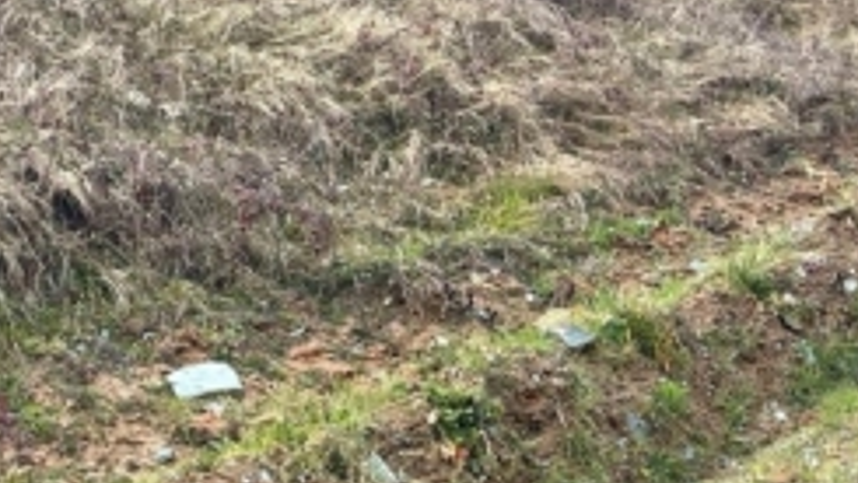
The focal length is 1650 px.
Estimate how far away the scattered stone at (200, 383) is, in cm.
646.5
